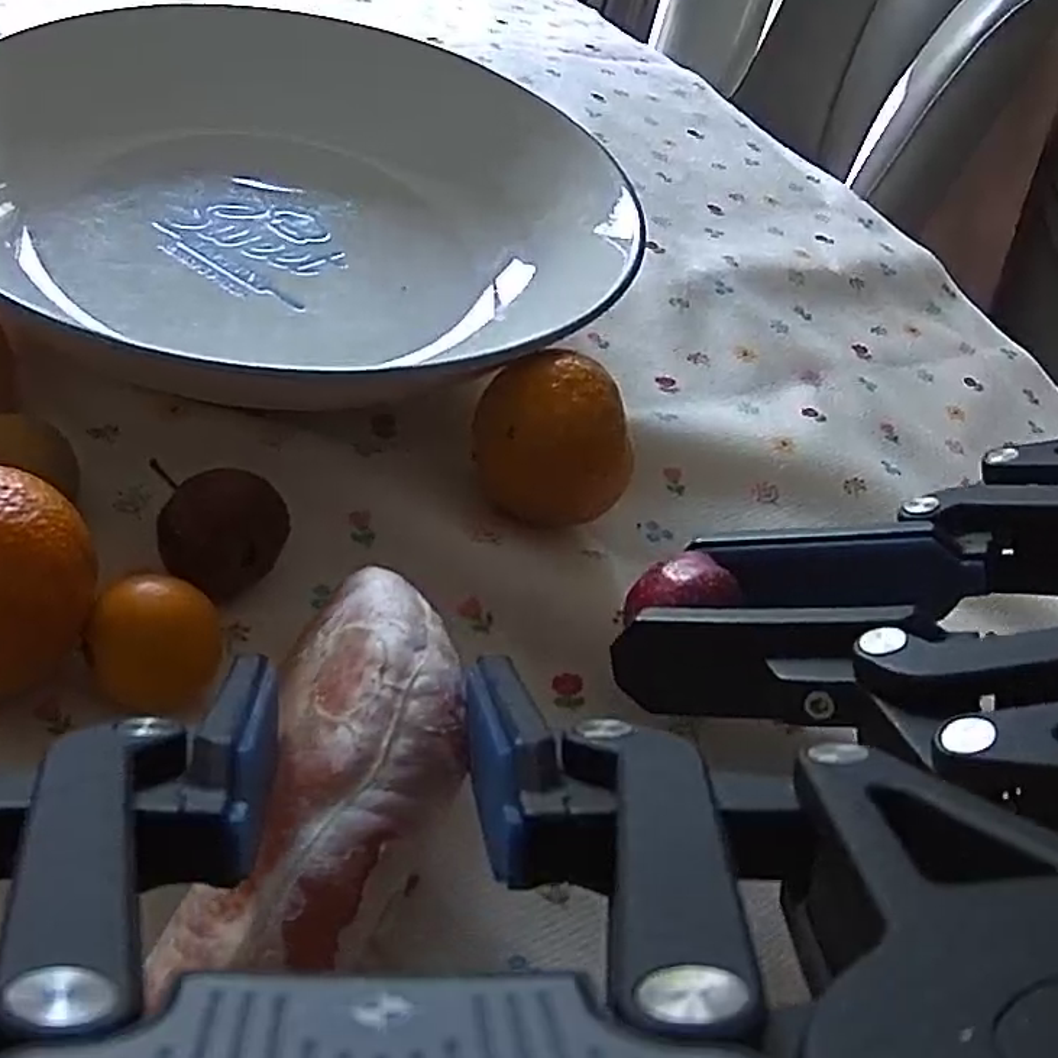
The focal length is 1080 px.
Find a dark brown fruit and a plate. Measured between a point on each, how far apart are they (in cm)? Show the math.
Dark brown fruit: at (225, 533), depth ≈ 20.5 cm
Plate: at (44, 99), depth ≈ 31.1 cm
Gap in the image plane ≈ 14.2 cm
Depth gap = 31.1 - 20.5 = 10.6 cm
Straight-line distance = sqrt(gap in the image plane^2 + depth gap^2) = sqrt(14.2^2 + 10.6^2) = 17.7 cm
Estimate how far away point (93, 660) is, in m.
0.18
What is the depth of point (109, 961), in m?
0.06
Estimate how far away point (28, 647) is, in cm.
17.2
